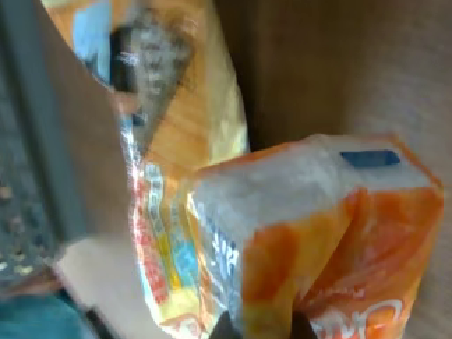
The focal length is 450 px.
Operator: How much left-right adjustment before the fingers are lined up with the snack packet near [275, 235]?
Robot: Right 3 millimeters.
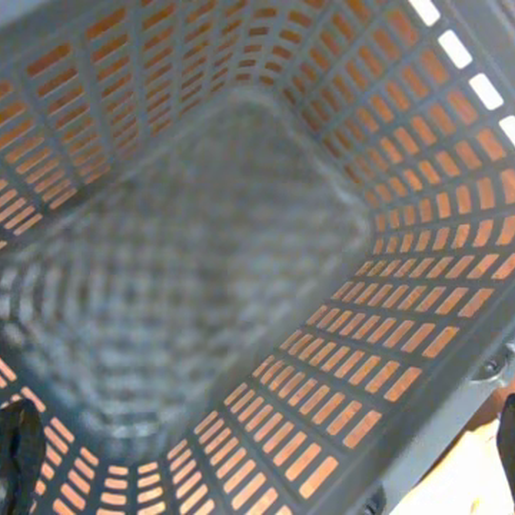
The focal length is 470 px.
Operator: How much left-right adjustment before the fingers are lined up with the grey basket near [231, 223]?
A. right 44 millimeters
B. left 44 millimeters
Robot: B. left 44 millimeters
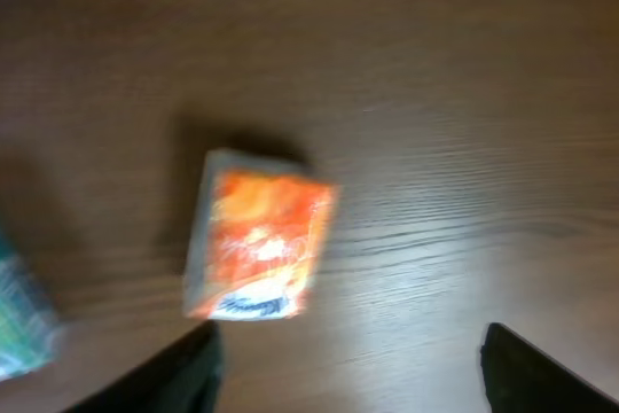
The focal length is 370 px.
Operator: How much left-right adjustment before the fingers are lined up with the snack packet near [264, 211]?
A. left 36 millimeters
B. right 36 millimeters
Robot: A. left 36 millimeters
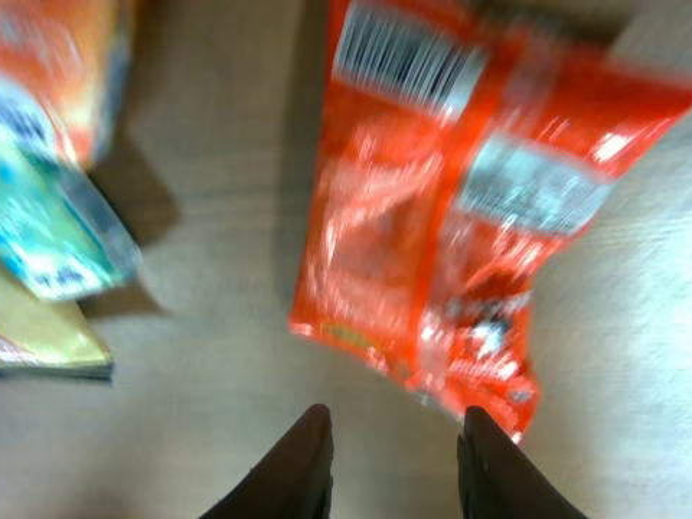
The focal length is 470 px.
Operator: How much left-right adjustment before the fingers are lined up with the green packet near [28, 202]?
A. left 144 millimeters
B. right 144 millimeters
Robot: A. left 144 millimeters
